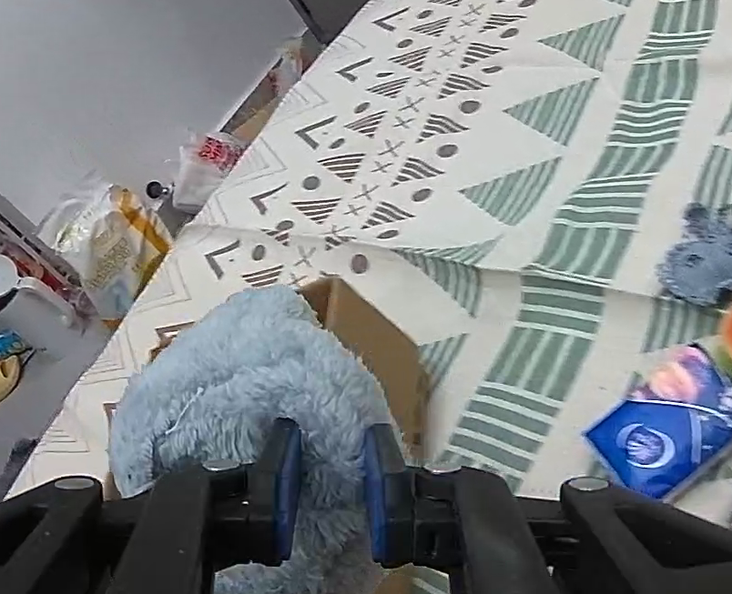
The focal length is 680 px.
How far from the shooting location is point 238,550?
94mm

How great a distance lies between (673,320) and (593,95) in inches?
8.52

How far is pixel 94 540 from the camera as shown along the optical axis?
0.266 feet

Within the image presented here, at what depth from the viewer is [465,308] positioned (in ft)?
1.383

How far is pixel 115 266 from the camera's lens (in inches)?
52.68

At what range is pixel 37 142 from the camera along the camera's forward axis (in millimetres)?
1340

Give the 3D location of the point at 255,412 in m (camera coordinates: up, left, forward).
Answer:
(-0.025, 0.024, 0.143)

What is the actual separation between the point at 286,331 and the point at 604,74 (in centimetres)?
41.6

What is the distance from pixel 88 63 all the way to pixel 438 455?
4.453ft

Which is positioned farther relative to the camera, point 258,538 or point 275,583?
point 275,583

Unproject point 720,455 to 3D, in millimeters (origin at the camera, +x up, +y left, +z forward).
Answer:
(-71, -158, 268)

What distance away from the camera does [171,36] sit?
4.964ft

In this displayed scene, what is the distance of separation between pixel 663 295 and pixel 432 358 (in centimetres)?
14.7

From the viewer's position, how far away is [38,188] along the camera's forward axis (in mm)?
1367

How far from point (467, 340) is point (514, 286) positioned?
4.3cm

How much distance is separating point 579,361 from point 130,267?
46.33 inches

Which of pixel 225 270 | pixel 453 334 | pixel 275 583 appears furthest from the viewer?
pixel 225 270

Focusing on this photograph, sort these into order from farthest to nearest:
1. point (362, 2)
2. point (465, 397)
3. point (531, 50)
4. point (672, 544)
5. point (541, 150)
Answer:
point (362, 2) → point (531, 50) → point (541, 150) → point (465, 397) → point (672, 544)

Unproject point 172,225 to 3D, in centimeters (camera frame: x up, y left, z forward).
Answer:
(16.6, 44.9, 153.4)

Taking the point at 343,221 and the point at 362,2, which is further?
the point at 362,2

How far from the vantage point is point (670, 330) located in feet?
1.061

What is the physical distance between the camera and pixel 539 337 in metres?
0.374

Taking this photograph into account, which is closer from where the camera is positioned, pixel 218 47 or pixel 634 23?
pixel 634 23
